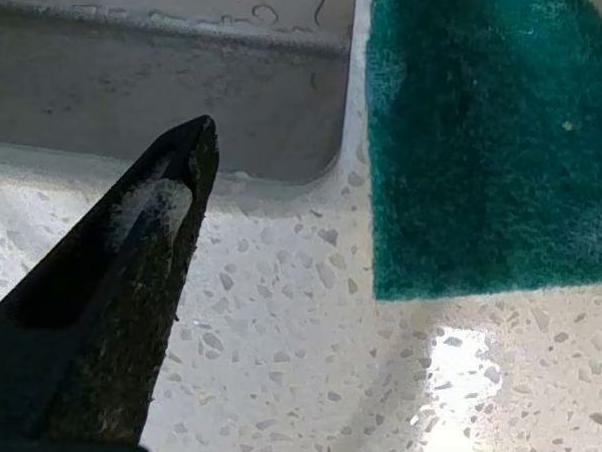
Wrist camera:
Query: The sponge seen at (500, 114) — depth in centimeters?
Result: 12.4 centimeters
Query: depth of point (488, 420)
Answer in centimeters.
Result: 15.4 centimeters
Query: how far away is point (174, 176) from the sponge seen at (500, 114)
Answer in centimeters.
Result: 6.4 centimeters
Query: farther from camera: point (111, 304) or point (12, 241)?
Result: Point (12, 241)
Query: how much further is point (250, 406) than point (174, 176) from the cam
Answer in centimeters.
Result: 5.9 centimeters
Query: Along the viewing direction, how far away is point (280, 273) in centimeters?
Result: 15.4 centimeters
